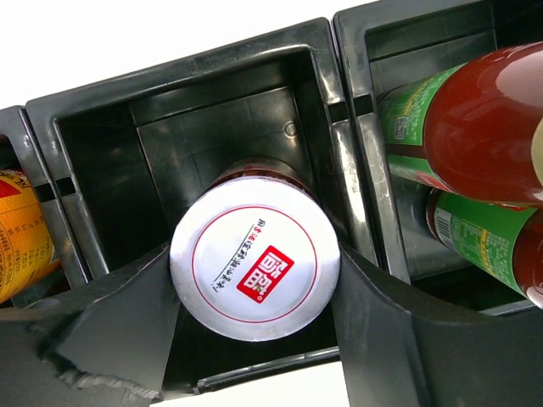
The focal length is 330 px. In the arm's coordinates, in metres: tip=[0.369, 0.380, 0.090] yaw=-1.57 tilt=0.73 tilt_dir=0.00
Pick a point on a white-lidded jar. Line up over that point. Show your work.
White-lidded jar: at (254, 267)
Going straight down, the gripper lands at: (257, 245)
Error right in the picture ≈ 0.000 m
Error up in the picture ≈ 0.000 m
Picture right, in the arm's axes = (cos(yaw), sin(yaw)) = (cos(-1.57), sin(-1.57)) = (0.001, -1.000)
Picture up, in the arm's axes = (-sin(yaw), cos(yaw)) = (1.000, 0.001)
Move = error right * picture right + error up * picture up = 0.000 * (0.001, -1.000) + 0.000 * (1.000, 0.001) = (0.000, 0.000) m
New position = tip + move = (0.369, 0.380) + (0.000, 0.000) = (0.369, 0.380) m
Length of the move = sqrt(0.000^2 + 0.000^2) = 0.000 m
Already lined up (within 0.02 m)? 0.000 < 0.02, so yes
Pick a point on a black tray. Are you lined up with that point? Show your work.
Black tray: at (212, 59)
Going straight down, the gripper lands at: (257, 245)
Error right in the picture ≈ -0.016 m
Error up in the picture ≈ 0.075 m
Picture right, in the arm's axes = (cos(yaw), sin(yaw)) = (cos(-1.57), sin(-1.57)) = (0.001, -1.000)
Picture up, in the arm's axes = (-sin(yaw), cos(yaw)) = (1.000, 0.001)
Move = error right * picture right + error up * picture up = -0.016 * (0.001, -1.000) + 0.075 * (1.000, 0.001) = (0.075, 0.016) m
New position = tip + move = (0.369, 0.380) + (0.075, 0.016) = (0.444, 0.396) m
Length of the move = sqrt(0.075^2 + 0.016^2) = 0.077 m
Lined up (within 0.02 m)? 0.077 >= 0.02, so no
